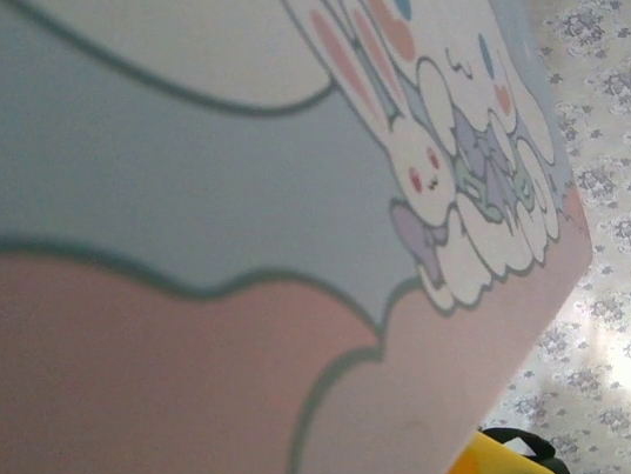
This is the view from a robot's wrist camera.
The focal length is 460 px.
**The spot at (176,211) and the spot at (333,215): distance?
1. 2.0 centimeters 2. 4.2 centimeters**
1

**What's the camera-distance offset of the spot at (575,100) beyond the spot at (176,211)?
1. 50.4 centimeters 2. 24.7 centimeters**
1

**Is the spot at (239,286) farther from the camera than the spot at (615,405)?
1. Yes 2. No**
2

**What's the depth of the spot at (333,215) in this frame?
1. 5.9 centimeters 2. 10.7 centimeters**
1

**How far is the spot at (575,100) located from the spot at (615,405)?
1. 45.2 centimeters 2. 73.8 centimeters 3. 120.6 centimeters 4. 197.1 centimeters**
1

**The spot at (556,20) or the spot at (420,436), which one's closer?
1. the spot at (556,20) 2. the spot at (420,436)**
2

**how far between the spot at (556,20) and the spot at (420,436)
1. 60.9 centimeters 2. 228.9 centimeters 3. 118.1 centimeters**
1

